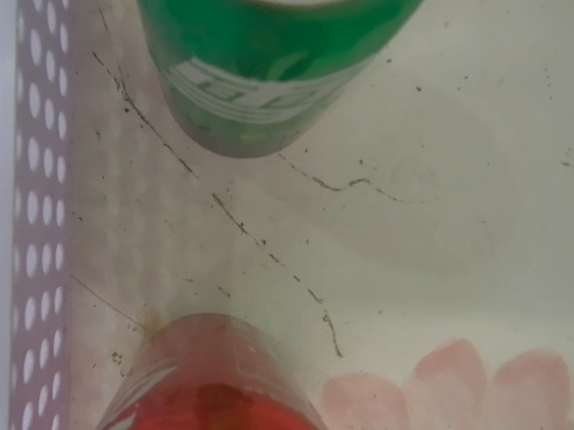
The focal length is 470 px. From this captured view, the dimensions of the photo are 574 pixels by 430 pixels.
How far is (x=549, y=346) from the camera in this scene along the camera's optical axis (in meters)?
0.21

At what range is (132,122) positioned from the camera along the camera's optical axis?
0.18 m

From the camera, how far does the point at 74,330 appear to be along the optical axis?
175 millimetres

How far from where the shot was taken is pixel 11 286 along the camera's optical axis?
98 mm

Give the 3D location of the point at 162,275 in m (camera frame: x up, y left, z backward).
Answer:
(-0.023, 0.052, -0.183)

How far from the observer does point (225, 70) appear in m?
0.09

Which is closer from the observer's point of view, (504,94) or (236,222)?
(236,222)

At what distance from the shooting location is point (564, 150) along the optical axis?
8.52 inches

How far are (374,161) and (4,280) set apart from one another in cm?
14.8

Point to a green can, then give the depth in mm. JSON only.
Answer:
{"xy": [270, 25], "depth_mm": 83}

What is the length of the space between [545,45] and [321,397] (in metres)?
0.16

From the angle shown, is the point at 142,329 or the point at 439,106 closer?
the point at 142,329

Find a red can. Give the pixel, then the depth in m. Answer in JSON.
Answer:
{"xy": [218, 421], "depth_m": 0.084}

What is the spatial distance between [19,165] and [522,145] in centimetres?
19.1

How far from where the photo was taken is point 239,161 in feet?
0.63

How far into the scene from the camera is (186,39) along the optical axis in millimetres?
90

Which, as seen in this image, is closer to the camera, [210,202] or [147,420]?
[147,420]

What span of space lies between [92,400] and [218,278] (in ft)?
0.23

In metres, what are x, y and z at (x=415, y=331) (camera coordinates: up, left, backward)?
(-0.045, -0.050, -0.202)
